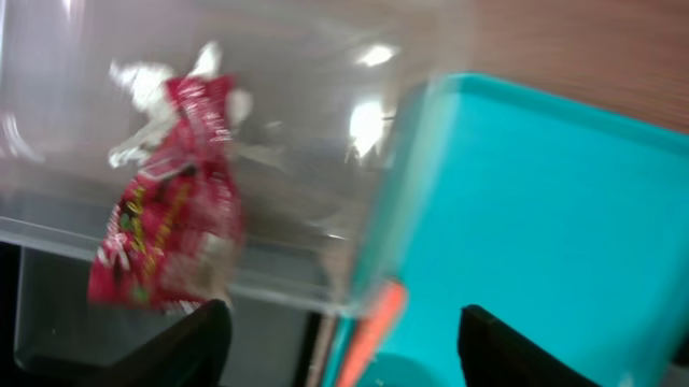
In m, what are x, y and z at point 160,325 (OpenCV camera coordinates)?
(-0.167, 0.118, 0.314)

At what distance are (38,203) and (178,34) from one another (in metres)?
0.184

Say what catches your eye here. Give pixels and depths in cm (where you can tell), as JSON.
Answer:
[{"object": "teal tray", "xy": [538, 184], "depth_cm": 30.5}, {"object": "carrot", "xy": [366, 339], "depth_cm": 30.1}, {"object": "clear plastic tub", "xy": [279, 128]}, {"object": "foil ball", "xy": [162, 80]}, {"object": "red-and-silver snack wrapper", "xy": [167, 215], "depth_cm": 19.8}]

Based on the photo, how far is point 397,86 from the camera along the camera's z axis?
0.932 ft

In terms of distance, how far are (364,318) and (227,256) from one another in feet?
0.461

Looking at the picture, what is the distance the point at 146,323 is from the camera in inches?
12.30

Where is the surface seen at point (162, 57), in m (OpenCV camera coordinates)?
(-0.144, -0.108, 0.272)

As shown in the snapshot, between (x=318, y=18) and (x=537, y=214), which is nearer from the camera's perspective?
(x=318, y=18)

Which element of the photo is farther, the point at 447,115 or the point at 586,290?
the point at 586,290

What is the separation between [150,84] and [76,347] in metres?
0.247

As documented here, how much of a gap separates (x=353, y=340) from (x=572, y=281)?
211mm

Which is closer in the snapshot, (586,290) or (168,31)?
(168,31)

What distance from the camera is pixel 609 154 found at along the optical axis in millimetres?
303

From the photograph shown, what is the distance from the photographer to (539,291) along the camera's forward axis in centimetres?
32.4

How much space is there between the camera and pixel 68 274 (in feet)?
0.988

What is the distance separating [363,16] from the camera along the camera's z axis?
272 mm

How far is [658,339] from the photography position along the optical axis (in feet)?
1.068

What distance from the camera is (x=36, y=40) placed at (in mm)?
266
